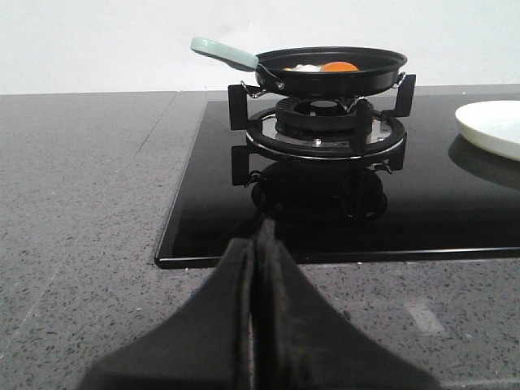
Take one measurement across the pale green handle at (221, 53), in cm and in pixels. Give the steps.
True size ≈ 6.4 cm
Edges: (190, 42), (256, 66)
Size in pixels = sqrt((256 - 190)^2 + (66 - 42)^2) = 70 px
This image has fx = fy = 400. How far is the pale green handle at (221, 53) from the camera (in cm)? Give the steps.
Depth = focal length * true size / size in pixels = 400 * 6.4 / 70 = 36.6 cm
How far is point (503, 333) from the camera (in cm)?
19.8
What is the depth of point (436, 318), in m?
0.208
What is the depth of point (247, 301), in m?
0.091
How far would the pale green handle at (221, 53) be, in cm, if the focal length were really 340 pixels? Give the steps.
Depth = focal length * true size / size in pixels = 340 * 6.4 / 70 = 31.1 cm
